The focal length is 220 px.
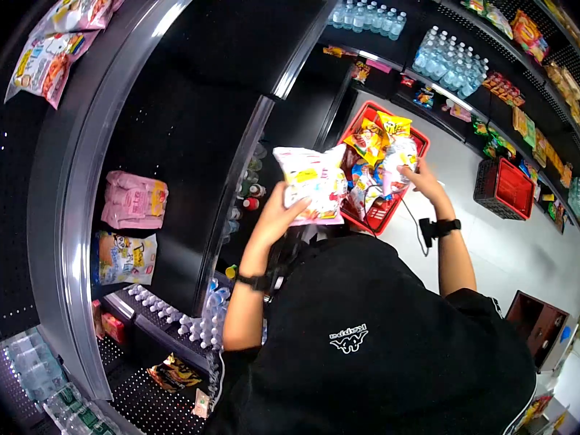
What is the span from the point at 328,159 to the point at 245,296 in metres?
0.303

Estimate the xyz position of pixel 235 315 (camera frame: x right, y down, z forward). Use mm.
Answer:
(-106, 185, 388)

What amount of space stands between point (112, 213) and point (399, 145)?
711 millimetres

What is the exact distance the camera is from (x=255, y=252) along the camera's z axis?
41.1 centimetres

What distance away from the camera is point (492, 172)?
109.9 centimetres

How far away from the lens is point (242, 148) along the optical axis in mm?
563

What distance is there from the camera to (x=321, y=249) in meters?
0.499

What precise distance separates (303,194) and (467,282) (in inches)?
15.06

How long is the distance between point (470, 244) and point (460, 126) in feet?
3.040

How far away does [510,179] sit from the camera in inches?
38.55

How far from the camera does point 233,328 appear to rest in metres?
0.383

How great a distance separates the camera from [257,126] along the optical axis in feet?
1.835

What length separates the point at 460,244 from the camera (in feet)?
1.191

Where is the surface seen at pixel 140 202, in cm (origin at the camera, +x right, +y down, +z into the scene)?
(-38.3, -4.1, 47.5)

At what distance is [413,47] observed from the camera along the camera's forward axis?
3.337 feet

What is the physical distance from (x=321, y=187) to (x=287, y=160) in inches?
3.28

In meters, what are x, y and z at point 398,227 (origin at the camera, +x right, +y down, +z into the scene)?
(0.714, 0.065, 1.342)
